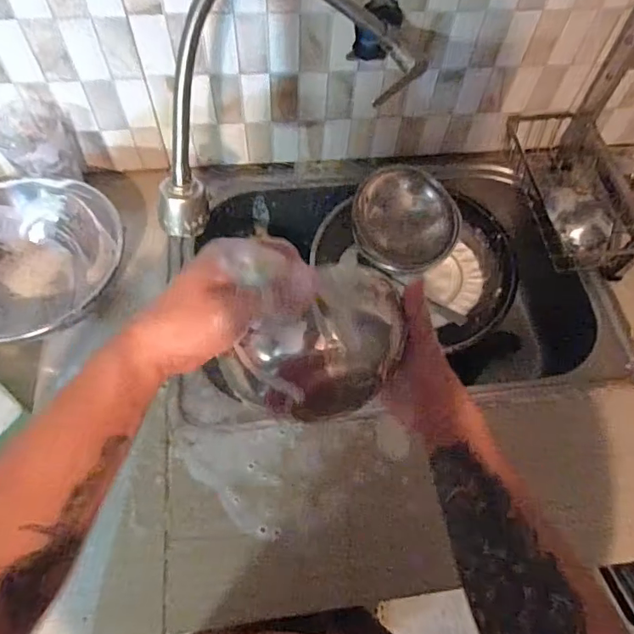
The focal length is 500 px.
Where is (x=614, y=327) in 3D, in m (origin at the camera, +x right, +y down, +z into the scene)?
(0.395, 0.013, 0.643)

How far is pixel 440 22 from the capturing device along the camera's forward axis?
1.898 feet

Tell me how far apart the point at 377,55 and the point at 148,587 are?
649 mm

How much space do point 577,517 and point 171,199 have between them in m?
0.569

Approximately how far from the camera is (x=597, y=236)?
0.624 m

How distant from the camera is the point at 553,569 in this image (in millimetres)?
330

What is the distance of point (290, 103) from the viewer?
65.7 cm

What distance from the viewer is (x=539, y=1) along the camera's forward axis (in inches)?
22.44

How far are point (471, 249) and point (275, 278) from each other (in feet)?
1.609

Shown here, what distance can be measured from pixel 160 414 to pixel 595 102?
701mm

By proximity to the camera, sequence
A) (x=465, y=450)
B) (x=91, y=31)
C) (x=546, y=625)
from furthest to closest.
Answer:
1. (x=91, y=31)
2. (x=465, y=450)
3. (x=546, y=625)

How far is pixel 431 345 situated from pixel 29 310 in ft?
1.682

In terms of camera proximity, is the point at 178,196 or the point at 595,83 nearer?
the point at 178,196

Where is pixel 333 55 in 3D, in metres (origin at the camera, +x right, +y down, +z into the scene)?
(0.022, -0.323, 0.607)

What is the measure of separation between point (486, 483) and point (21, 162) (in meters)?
0.615

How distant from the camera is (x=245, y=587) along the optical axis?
0.500 metres

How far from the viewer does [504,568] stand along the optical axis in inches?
13.69

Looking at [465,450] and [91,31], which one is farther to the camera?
[91,31]

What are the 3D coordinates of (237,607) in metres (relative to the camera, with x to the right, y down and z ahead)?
(-0.077, 0.283, 0.492)

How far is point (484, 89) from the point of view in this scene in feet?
2.194

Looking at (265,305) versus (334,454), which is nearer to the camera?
(265,305)

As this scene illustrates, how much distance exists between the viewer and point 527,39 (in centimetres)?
61.1

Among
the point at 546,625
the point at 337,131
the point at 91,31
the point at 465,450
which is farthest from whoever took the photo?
the point at 337,131
